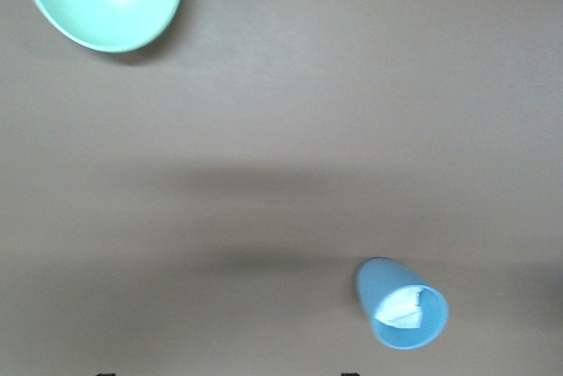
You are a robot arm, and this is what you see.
Input: Width of the blue cup at (x=382, y=275) greater than 20 cm? Return JSON.
Output: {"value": false}
